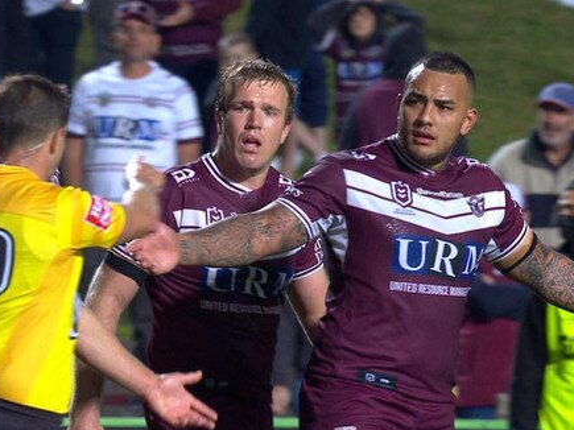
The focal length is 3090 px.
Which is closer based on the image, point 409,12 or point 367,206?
point 367,206

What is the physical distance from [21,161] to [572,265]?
240 centimetres

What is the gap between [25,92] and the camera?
9.04m

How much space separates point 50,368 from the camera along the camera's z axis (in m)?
8.88

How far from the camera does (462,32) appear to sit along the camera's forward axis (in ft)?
100

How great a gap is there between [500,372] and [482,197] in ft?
19.7

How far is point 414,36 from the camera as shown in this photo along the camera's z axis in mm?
16822

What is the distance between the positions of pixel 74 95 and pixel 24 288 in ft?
25.6

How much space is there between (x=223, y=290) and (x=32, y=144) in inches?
70.3

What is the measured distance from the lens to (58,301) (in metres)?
8.80

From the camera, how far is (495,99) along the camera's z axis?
27.6 metres

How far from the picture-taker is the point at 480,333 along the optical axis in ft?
52.0

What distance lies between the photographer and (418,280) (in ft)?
32.0

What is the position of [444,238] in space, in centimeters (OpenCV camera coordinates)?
(50, 7, 981)

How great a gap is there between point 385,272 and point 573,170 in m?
7.07

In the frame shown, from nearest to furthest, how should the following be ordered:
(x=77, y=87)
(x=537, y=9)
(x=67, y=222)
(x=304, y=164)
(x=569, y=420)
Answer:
(x=67, y=222) < (x=569, y=420) < (x=77, y=87) < (x=304, y=164) < (x=537, y=9)

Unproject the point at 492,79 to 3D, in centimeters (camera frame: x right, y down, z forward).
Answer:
(191, -126, 2867)

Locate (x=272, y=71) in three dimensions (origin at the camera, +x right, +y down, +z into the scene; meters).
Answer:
(-0.05, -0.51, 10.92)

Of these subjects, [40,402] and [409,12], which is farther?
[409,12]

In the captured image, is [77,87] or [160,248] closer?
[160,248]

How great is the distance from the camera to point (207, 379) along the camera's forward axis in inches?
423

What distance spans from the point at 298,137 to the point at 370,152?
10113mm

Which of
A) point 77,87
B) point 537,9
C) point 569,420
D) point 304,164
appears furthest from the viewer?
point 537,9
